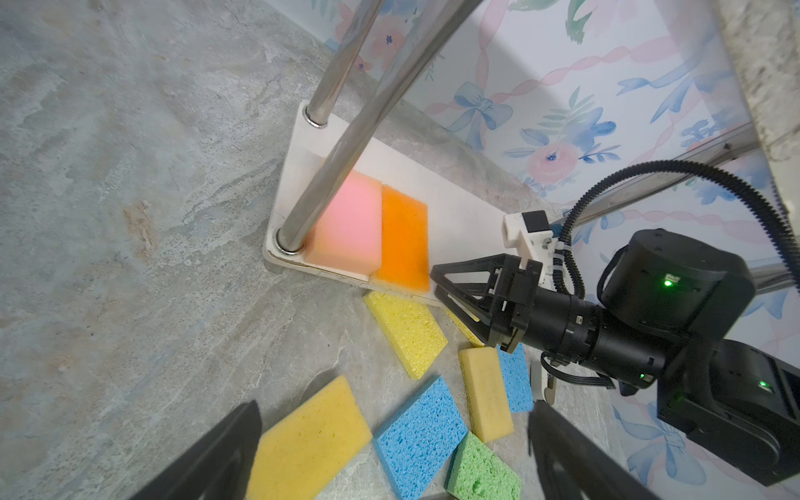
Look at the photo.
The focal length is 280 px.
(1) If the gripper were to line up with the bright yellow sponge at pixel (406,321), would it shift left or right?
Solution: right
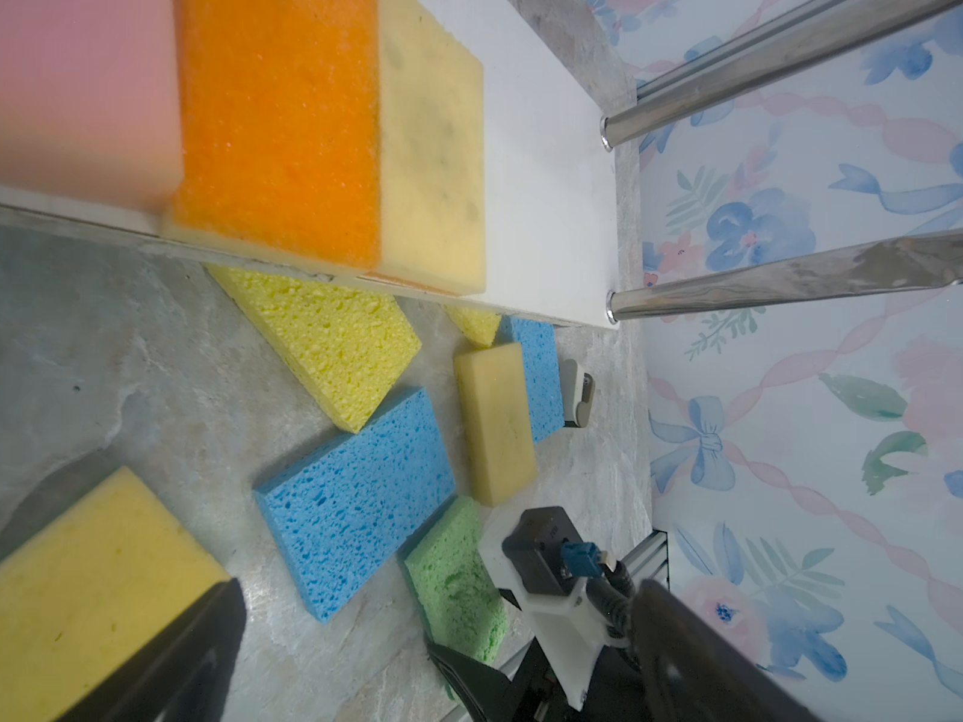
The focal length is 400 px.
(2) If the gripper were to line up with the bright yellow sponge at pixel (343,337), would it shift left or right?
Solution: left
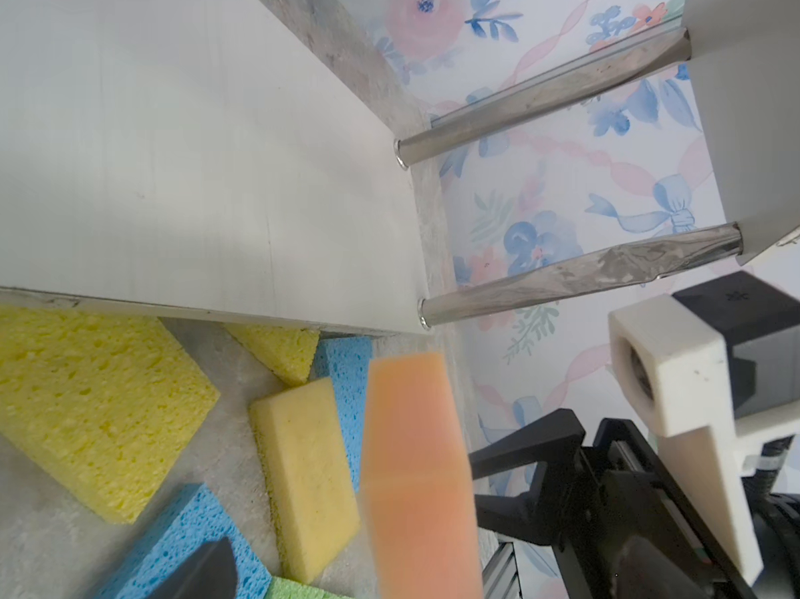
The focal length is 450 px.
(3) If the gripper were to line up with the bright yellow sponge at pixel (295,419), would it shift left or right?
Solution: left
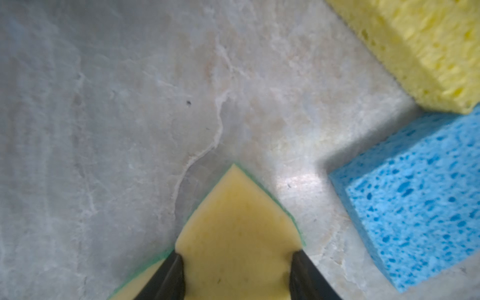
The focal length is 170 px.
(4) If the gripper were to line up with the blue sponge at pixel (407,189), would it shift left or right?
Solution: right
